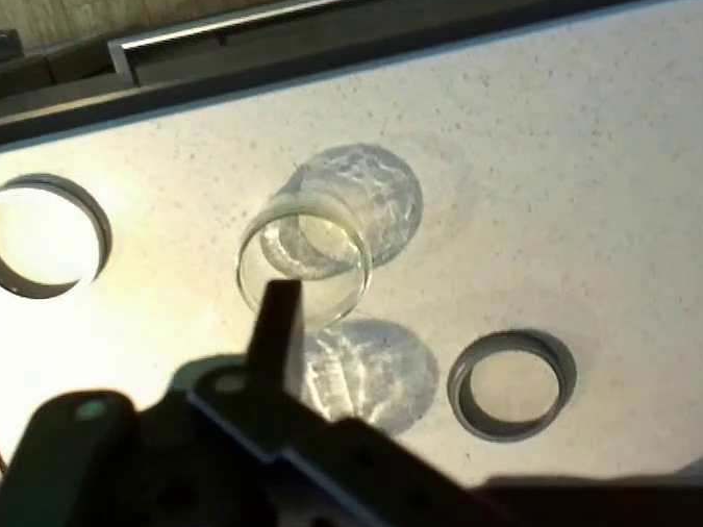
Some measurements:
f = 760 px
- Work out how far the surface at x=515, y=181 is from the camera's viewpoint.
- About 52.2 centimetres
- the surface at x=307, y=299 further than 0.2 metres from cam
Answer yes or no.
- Yes
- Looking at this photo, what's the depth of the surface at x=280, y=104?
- About 50.0 centimetres
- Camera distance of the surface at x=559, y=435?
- About 60.7 centimetres
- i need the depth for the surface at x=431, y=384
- About 58.6 centimetres
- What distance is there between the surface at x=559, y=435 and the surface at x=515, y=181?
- About 21.6 centimetres
